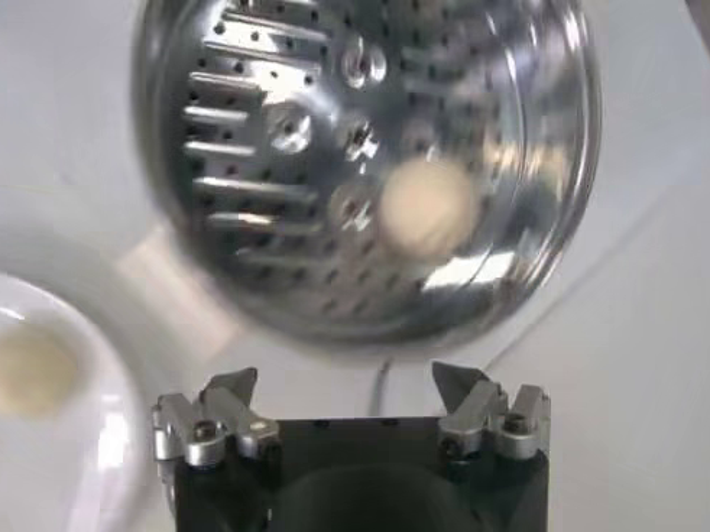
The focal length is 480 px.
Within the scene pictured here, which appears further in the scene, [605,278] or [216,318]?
[605,278]

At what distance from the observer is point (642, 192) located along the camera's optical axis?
62.3cm

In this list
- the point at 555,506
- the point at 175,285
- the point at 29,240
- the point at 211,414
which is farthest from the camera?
the point at 555,506

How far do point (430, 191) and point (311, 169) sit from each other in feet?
0.285

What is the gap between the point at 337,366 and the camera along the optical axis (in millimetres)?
514

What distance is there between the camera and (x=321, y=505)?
120 mm

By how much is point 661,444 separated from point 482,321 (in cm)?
52.9

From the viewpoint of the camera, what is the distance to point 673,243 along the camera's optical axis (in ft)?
2.106

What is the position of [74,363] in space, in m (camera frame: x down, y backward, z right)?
(0.090, -0.423, -0.258)

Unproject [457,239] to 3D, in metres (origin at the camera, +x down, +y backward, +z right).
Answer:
(-0.019, -0.352, 0.074)

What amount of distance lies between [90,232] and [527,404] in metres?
0.411

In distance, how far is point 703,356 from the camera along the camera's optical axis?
67.0cm

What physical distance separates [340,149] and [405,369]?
0.289 m

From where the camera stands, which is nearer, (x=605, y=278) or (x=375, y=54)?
(x=375, y=54)

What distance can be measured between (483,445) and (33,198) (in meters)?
0.440

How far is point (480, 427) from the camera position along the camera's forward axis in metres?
0.152

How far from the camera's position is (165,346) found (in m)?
0.458

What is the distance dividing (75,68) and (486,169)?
370 mm

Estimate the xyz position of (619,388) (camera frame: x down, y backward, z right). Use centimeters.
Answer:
(15.9, -62.9, 34.4)

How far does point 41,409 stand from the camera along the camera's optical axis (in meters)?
0.423

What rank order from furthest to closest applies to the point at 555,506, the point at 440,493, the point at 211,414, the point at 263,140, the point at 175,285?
1. the point at 555,506
2. the point at 263,140
3. the point at 175,285
4. the point at 211,414
5. the point at 440,493

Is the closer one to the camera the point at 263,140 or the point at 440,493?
the point at 440,493

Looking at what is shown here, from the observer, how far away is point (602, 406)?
62.2 cm
